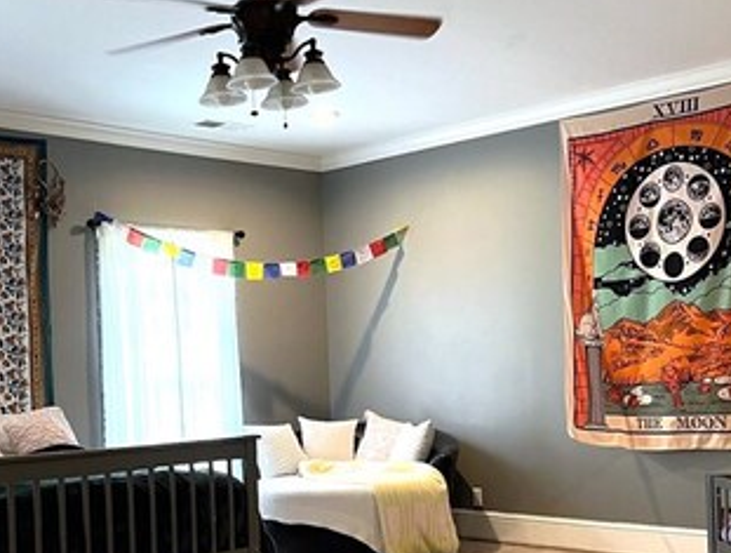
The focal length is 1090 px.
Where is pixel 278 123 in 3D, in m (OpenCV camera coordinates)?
(-0.54, -0.93, 6.77)

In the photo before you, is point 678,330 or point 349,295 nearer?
point 678,330

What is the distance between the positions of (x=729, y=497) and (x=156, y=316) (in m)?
3.67

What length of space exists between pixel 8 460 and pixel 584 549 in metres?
3.73

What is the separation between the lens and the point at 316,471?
667cm

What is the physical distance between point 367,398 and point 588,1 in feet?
11.7

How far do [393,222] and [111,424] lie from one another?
93.1 inches

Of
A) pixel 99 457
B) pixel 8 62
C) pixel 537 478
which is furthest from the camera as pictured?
pixel 537 478

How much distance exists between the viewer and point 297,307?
7683 mm

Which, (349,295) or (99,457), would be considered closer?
(99,457)

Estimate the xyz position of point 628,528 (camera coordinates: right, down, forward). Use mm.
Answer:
(1492, 1434, 6213)

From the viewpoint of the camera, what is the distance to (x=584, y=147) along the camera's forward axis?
6.49 meters

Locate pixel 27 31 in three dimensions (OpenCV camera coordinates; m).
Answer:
(-1.47, -1.06, 4.74)

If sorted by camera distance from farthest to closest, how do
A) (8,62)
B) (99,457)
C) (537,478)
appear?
(537,478) > (8,62) > (99,457)

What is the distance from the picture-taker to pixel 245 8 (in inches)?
148

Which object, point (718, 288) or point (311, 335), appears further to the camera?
point (311, 335)

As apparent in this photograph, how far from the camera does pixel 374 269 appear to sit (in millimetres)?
7615

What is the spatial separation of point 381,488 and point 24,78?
290cm

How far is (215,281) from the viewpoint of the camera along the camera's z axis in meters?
7.11

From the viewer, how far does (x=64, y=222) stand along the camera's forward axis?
6.40 metres

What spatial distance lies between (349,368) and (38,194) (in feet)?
8.43

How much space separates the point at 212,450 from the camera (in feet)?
15.4

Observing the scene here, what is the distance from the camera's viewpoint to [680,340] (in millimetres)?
6033
